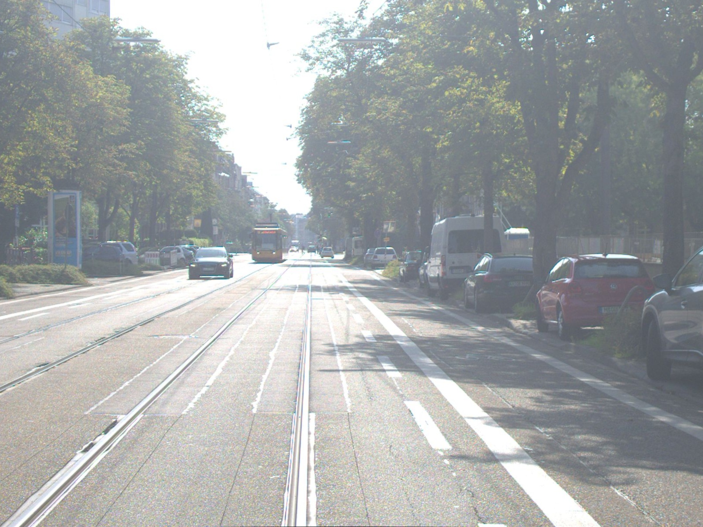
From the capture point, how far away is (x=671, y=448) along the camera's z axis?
11.5 m

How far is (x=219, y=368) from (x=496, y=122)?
2529 centimetres

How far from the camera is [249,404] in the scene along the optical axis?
13.8m

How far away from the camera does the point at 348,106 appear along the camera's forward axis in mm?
62404

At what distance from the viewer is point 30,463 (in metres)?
10.1

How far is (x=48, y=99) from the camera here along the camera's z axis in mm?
53307

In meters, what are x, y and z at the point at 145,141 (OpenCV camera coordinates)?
(-10.23, -6.01, 74.60)

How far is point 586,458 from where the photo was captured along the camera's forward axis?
424 inches

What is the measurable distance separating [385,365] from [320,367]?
892 mm

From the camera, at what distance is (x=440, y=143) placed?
168ft

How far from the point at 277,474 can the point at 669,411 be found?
18.9ft

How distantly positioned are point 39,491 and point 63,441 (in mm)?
2219

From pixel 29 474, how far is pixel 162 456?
1.07m

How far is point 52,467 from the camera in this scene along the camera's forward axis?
32.8ft

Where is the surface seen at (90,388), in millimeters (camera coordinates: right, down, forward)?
(-2614, 1245, 15077)

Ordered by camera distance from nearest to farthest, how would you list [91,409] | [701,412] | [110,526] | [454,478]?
[110,526]
[454,478]
[91,409]
[701,412]

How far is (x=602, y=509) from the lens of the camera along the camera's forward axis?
29.0 feet

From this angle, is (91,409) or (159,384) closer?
(91,409)

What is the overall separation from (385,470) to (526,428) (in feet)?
9.08

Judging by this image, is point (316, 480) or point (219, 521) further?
point (316, 480)

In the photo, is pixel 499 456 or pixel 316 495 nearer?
pixel 316 495

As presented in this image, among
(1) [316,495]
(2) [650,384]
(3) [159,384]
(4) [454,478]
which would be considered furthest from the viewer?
(2) [650,384]

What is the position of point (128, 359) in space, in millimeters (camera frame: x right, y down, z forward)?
(-2776, 1192, 18748)
